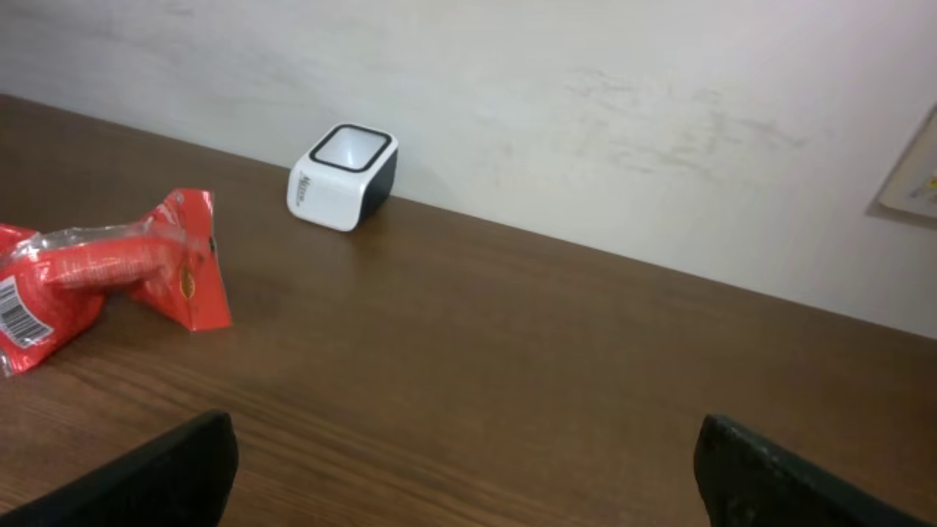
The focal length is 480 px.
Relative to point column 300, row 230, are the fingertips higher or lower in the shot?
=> The fingertips are lower in the shot.
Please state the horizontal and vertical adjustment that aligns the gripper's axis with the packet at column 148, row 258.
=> You'd move 21.1 centimetres left and 5.7 centimetres down.
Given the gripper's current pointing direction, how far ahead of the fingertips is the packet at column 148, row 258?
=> 21.2 centimetres in the pointing direction.
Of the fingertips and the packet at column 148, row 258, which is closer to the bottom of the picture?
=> The fingertips are closer to the bottom edge than the packet at column 148, row 258.
